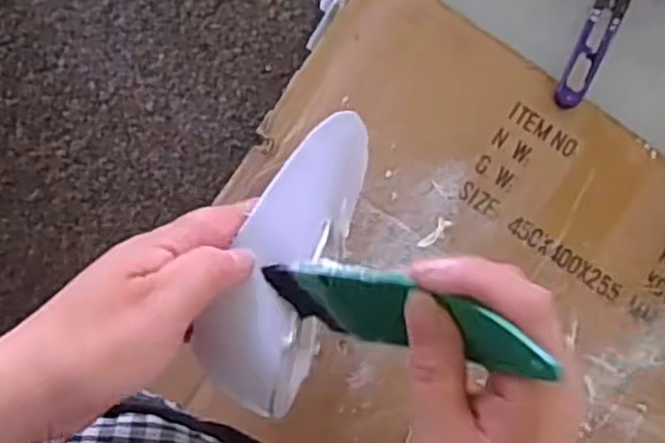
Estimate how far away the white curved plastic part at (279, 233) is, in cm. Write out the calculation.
Endpoints: (357, 115), (227, 397)
Physical span ≈ 15.2 cm
Apparent span = √((357 - 227)² + (397 - 115)²) = 311 px
Focal length ≈ 770 px
Depth = focal length × physical span / apparent span = 770 × 15.2 / 311 = 37.6 cm
